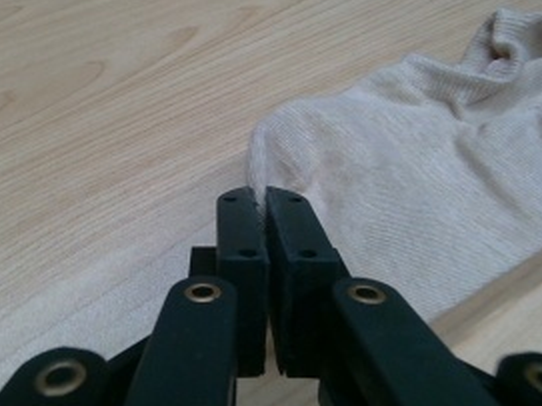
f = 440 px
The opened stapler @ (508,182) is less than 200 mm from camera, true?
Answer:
Not in the image
What is the depth separation between the sock @ (441,171) and the point at (125,91), the farther of the two?
Answer:
About 29 mm
Roughly how far is the point at (447,171) from the point at (349,171) in the actual scene?
Answer:
About 37 mm
what is distance of the point at (191,27) to the camera
Answer:
About 215 mm
